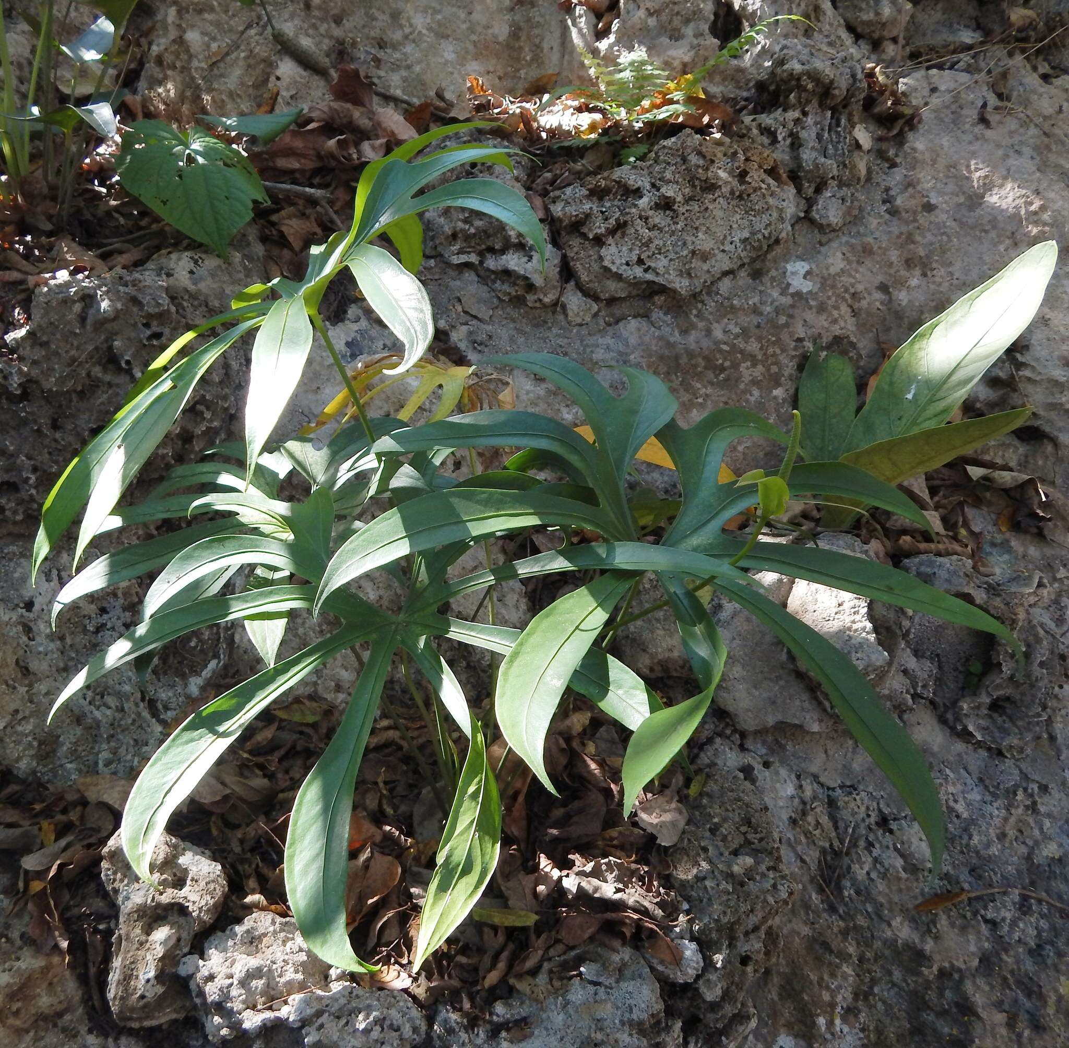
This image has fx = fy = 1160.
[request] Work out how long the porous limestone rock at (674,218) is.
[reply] around 0.22 metres
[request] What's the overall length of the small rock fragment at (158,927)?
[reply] around 0.13 metres
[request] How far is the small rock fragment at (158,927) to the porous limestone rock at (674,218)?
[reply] around 0.74 metres
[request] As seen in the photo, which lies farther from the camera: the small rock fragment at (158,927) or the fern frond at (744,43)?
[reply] the fern frond
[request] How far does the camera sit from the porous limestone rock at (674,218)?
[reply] around 1.08 metres
